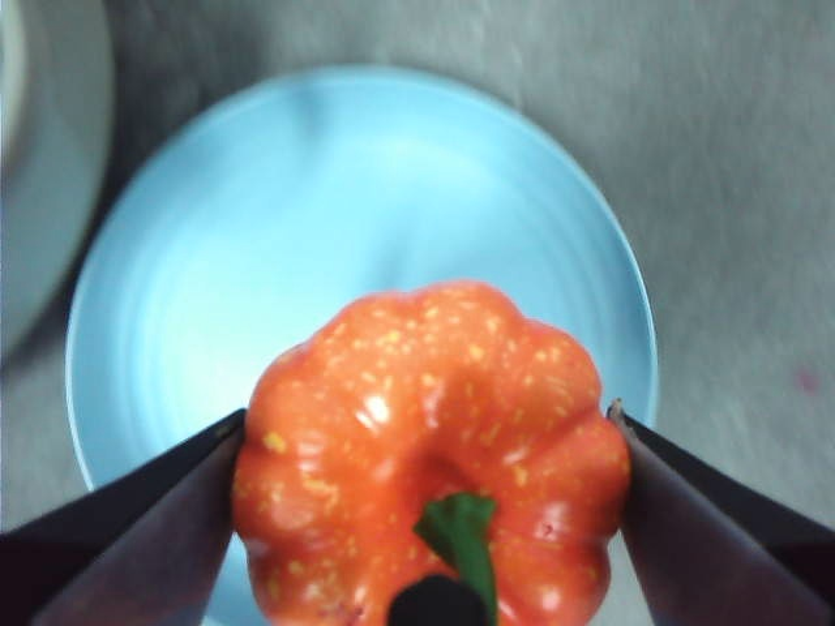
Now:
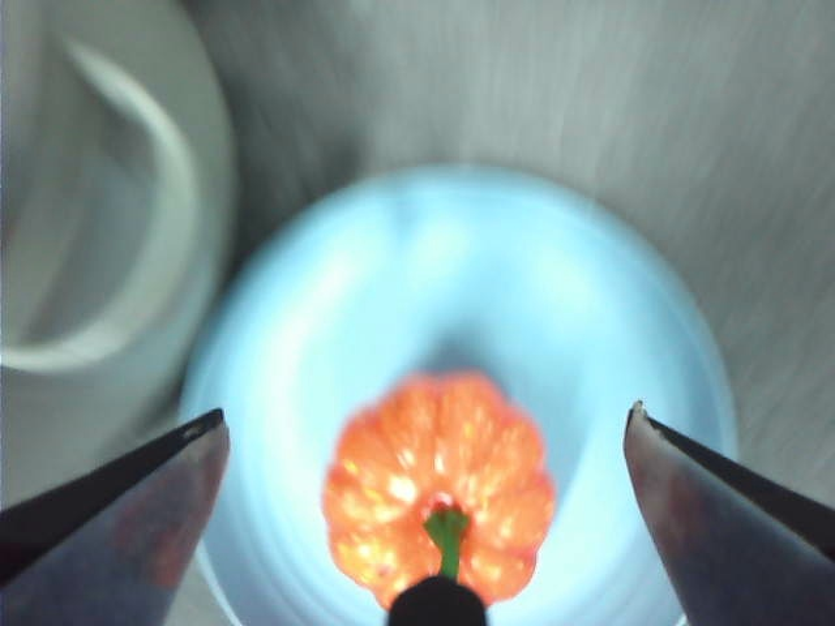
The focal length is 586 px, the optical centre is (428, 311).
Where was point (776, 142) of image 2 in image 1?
[697, 55]
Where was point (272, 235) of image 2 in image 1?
[165, 142]
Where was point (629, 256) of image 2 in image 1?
[551, 167]
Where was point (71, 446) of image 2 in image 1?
out of view
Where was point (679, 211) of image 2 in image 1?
[600, 125]
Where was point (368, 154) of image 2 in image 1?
[273, 52]
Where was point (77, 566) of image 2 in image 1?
on the gripper
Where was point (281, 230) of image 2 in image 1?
[175, 137]
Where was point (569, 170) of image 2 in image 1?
[491, 77]
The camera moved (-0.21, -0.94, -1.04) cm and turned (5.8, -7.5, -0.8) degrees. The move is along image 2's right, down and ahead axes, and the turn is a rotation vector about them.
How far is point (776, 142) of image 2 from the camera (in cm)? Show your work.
Same point in image 1: (697, 55)
Lens distortion: small
Corrected for the turn = (697, 55) rotated by (-5.8, 7.5, 0.8) degrees = (787, 112)
Parallax in y = 112 - 142 = -30 px
Pixels from centre = 112 - 311 = -199 px
Depth = (focal length * move down - pixels from centre * move ahead) / parallax = (586 * (-0.94) - (-199) * (-1.04)) / (-30) = (-550.84 - 206.96) / (-30) = -757.8 / (-30) = 25.3 cm
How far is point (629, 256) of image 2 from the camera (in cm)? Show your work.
Same point in image 1: (551, 167)
Lens distortion: small
Corrected for the turn = (551, 167) rotated by (-5.8, 7.5, 0.8) degrees = (632, 227)
Parallax in y = 227 - 256 = -29 px
Pixels from centre = 227 - 311 = -84 px
Depth = (focal length * move down - pixels from centre * move ahead) / parallax = (586 * (-0.94) - (-84) * (-1.04)) / (-29) = (-550.84 - 87.36) / (-29) = -638.2 / (-29) = 22.0 cm
